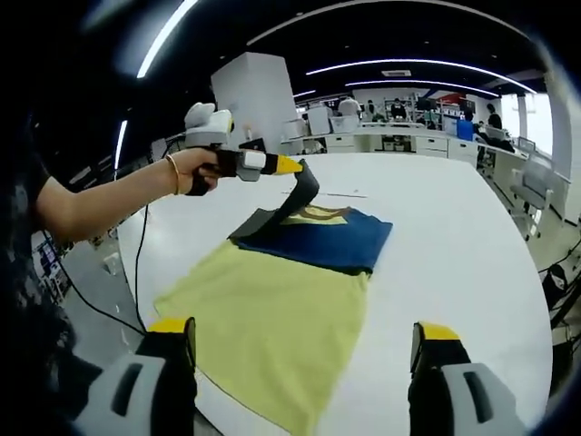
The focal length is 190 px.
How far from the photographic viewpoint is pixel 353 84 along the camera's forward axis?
15.559 ft

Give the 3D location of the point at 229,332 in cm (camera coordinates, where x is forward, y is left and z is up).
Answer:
(23.0, 10.1, -13.9)

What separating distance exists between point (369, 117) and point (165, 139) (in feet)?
20.81

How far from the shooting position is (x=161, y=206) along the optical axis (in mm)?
1046

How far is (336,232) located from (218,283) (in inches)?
9.73

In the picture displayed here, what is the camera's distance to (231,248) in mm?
407

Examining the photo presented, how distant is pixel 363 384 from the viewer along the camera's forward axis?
0.14 metres

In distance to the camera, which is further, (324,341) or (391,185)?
(391,185)

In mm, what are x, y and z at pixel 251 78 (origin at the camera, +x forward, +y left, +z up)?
(2227, 800, 2463)

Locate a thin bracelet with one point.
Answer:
[177,176]

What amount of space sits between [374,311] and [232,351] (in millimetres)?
190

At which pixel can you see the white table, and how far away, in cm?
(454, 236), 27.9 cm

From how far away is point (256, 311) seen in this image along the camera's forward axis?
10.09 inches

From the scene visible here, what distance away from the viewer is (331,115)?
2.27 meters

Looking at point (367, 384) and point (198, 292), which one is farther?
point (198, 292)

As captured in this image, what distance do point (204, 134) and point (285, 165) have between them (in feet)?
0.41

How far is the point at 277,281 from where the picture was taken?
0.30m

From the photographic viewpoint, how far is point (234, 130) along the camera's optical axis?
2840 millimetres
